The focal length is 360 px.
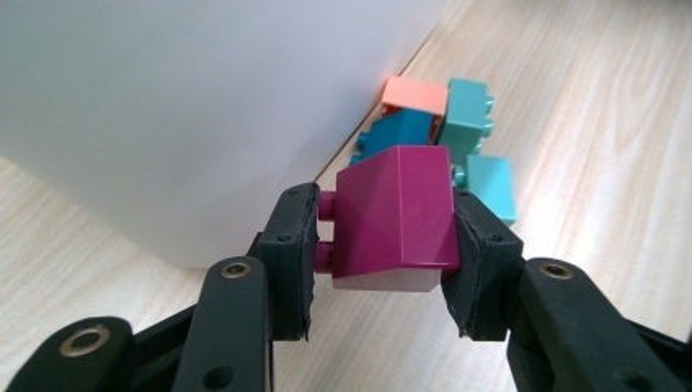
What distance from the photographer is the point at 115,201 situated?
3.93 inches

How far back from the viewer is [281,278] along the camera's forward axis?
0.08 meters

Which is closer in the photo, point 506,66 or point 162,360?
point 162,360

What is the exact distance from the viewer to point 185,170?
0.10 m

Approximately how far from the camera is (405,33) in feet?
0.63

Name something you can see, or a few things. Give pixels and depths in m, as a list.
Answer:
- magenta brick (395, 213): 0.090 m

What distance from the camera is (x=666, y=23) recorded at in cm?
26.0

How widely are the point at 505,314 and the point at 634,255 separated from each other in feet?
0.47

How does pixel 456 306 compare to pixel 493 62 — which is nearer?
pixel 456 306

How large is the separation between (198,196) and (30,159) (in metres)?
0.04

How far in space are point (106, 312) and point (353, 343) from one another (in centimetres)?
10.9

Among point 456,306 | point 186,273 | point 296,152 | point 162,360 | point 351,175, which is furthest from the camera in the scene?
point 186,273

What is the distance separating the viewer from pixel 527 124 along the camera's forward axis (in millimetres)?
210

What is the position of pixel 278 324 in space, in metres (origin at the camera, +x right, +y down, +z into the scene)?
(-0.015, 0.029, 0.079)

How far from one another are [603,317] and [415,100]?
139 millimetres

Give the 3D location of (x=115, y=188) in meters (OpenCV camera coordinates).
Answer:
(-0.061, -0.002, 0.094)

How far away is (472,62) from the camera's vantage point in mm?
236

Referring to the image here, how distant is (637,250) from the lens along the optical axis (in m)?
0.17
